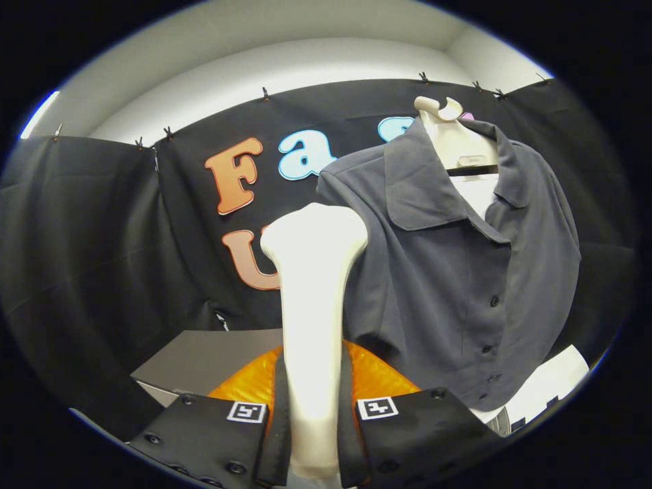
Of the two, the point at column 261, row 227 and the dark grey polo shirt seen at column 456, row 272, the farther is the point at column 261, row 227.
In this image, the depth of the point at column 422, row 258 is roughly twenty-five centimetres.
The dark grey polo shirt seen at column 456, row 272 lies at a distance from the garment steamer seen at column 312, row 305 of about twenty-one centimetres.
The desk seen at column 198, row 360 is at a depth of forty-three centimetres.
